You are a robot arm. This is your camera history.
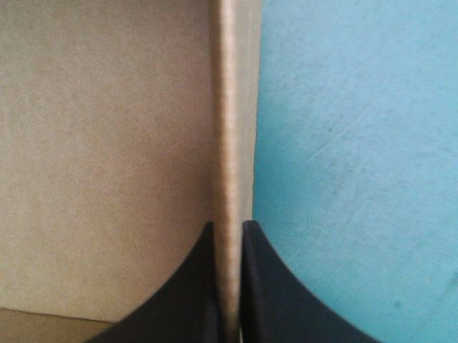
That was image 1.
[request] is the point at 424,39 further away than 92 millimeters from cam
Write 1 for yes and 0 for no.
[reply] 1
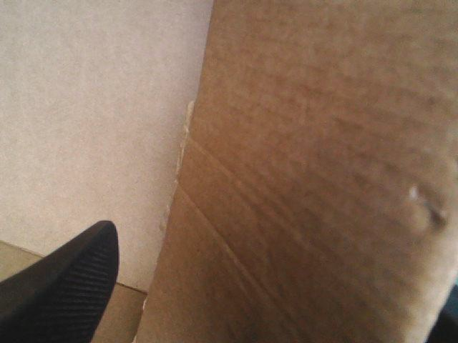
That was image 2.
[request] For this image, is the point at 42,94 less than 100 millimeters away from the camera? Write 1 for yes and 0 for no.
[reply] 0
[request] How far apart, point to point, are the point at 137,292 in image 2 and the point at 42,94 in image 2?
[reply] 113 millimeters
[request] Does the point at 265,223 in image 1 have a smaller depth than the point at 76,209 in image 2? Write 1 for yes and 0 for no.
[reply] 0
